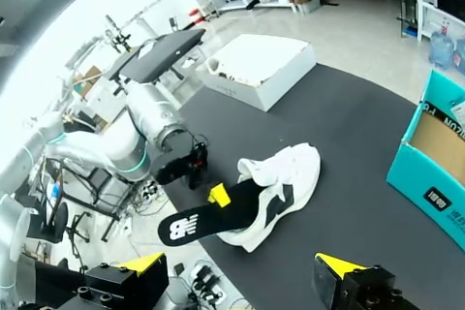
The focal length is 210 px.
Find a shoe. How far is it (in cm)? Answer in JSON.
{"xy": [289, 174], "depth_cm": 41.2}
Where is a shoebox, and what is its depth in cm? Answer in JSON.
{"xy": [254, 70], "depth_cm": 57.8}
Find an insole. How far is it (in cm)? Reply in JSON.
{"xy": [200, 222], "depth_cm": 35.9}
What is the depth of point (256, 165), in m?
0.37
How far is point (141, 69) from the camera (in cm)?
148.2
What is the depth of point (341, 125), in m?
0.49
